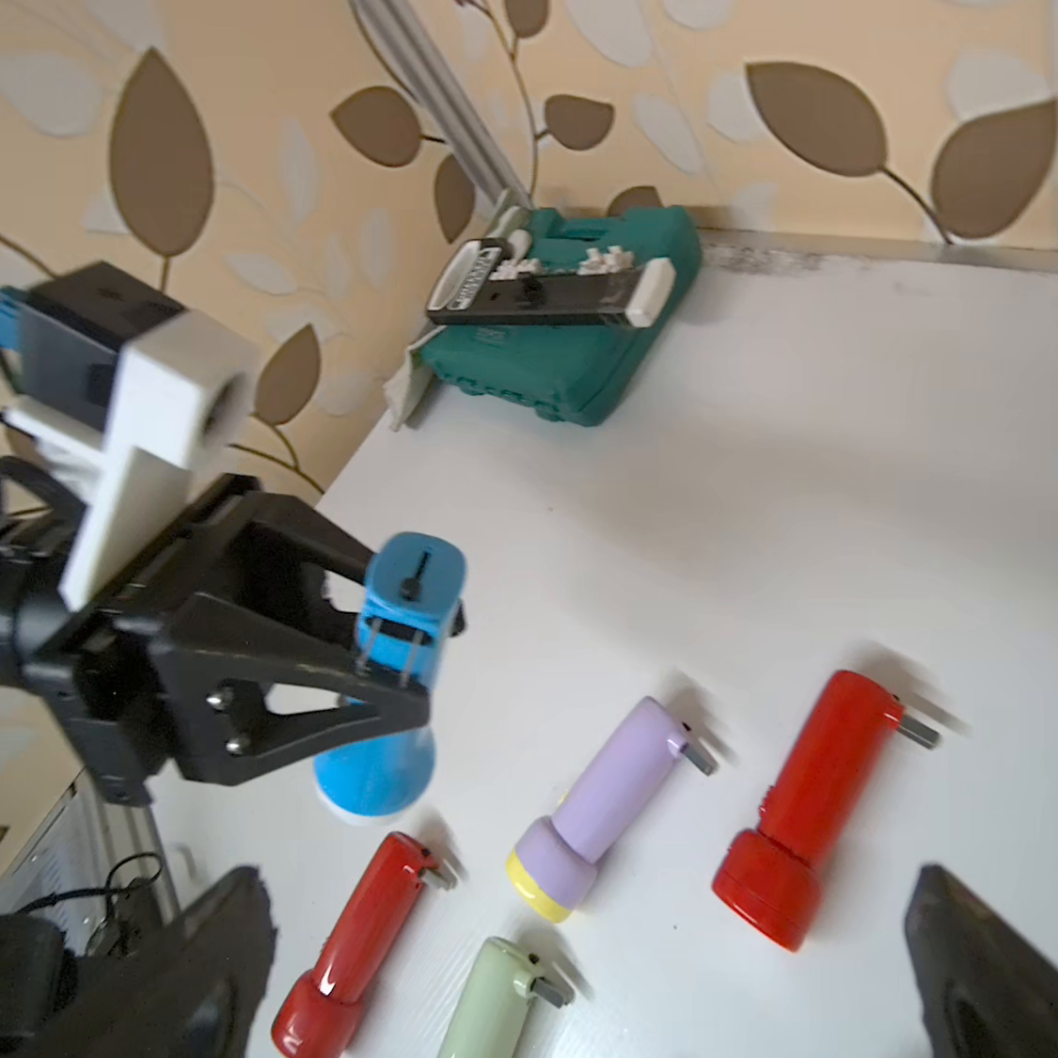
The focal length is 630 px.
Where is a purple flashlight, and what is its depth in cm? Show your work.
Pixel: (552, 865)
Opposite edges: (520, 892), (686, 726)
Size in the image = sqrt((686 - 520)^2 + (892 - 726)^2) = 235 px
Real size ≈ 12.1 cm
Distance from the camera = focal length * real size / size in the image = 630 * 12.1 / 235 = 32.4 cm
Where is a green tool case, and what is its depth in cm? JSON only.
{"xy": [559, 371], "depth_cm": 50.3}
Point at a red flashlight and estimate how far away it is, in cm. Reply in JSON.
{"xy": [320, 1015], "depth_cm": 37.7}
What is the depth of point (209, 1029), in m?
0.084
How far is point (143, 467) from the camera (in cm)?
18.9
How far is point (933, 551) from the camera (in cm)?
34.7
